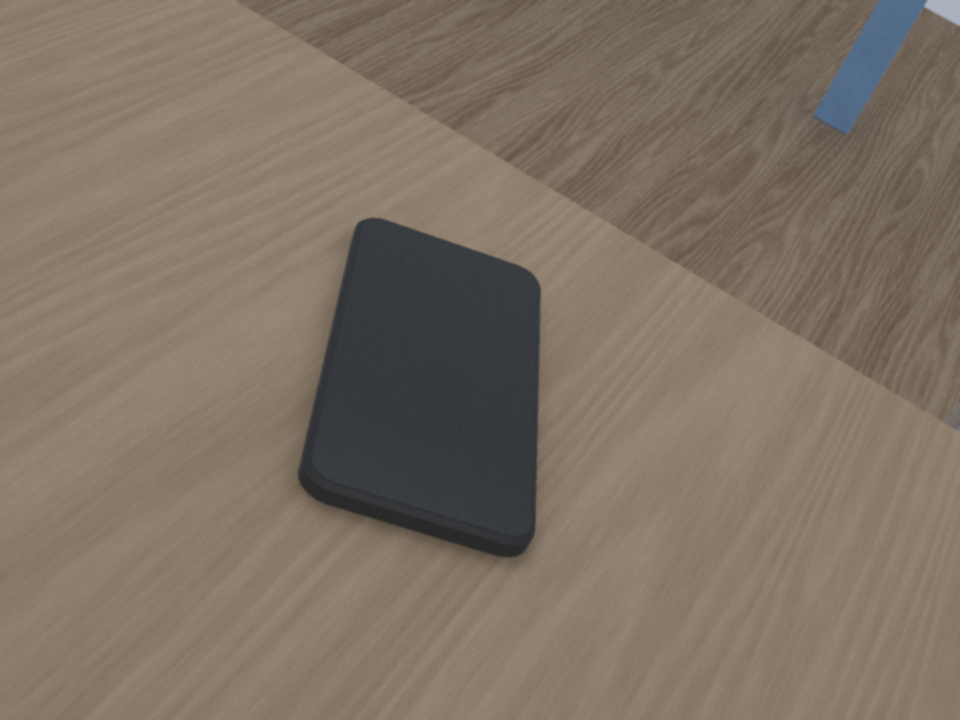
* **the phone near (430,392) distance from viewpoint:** 428 mm
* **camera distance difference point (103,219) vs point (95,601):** 115 mm
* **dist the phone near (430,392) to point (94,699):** 150 mm
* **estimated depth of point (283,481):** 388 mm
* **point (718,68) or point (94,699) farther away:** point (718,68)
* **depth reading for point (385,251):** 479 mm
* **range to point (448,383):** 435 mm
